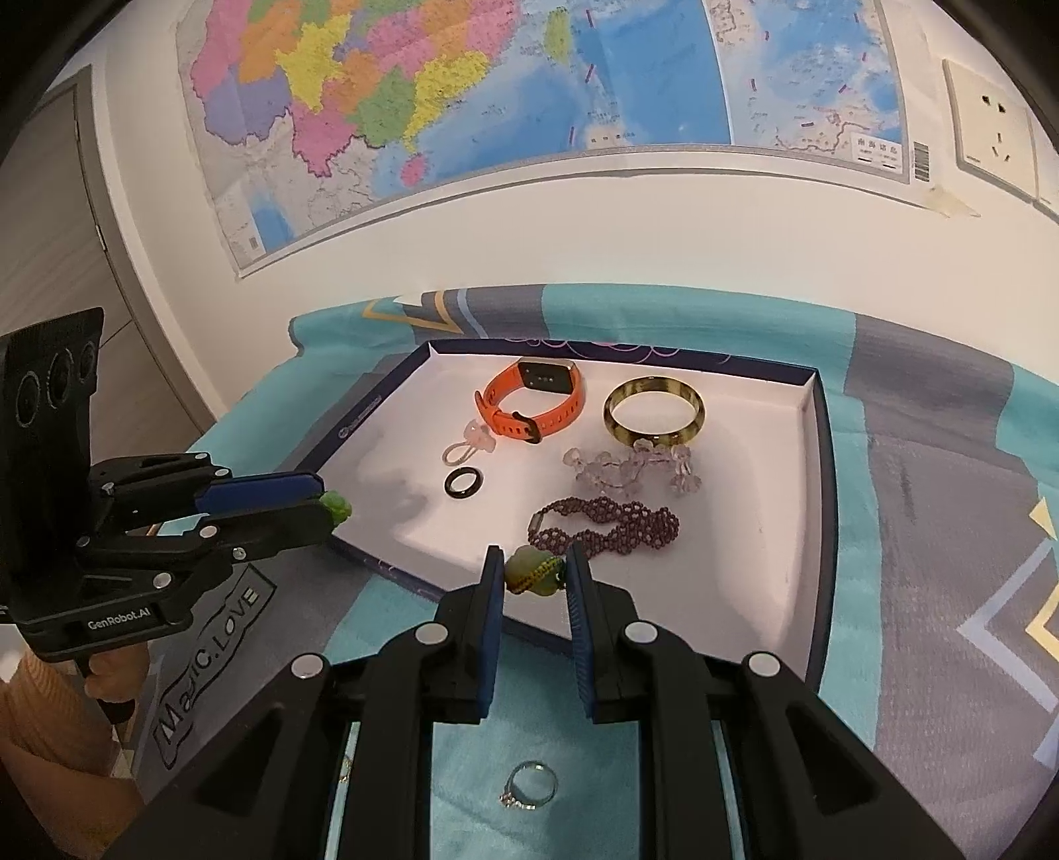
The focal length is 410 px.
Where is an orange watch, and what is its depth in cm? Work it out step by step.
Pixel: (542, 374)
Edges: (488, 426), (578, 370)
Span in the image = √((578 − 488)² + (426 − 370)²) = 106 px
Physical span ≈ 6.8 cm
Depth = focal length × physical span / span in the image = 410 × 6.8 / 106 = 26.3 cm
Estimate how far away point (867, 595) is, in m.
0.128
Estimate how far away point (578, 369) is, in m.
0.259
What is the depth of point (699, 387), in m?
0.241
